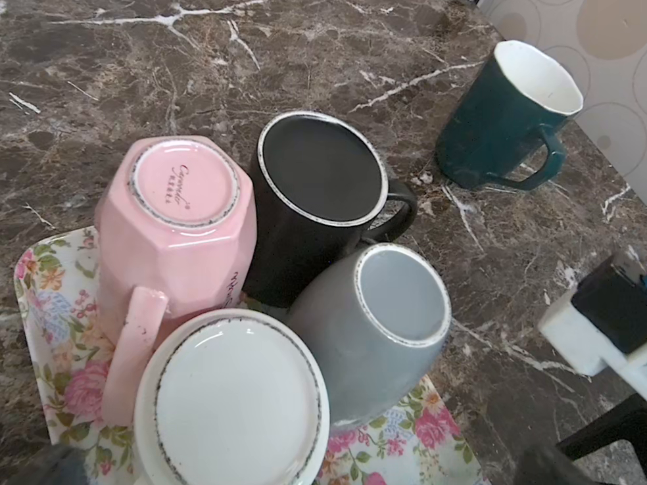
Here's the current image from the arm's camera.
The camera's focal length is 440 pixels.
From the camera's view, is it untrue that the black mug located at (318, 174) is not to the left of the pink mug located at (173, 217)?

No.

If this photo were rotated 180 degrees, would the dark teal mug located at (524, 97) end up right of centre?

No.

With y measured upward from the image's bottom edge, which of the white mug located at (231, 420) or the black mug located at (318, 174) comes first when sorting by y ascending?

The white mug.

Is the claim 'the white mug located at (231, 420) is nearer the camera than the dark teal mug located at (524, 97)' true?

Yes.

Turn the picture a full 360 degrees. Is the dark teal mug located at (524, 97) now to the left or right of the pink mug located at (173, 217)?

Right.

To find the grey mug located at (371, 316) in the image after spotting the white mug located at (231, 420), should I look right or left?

Right.

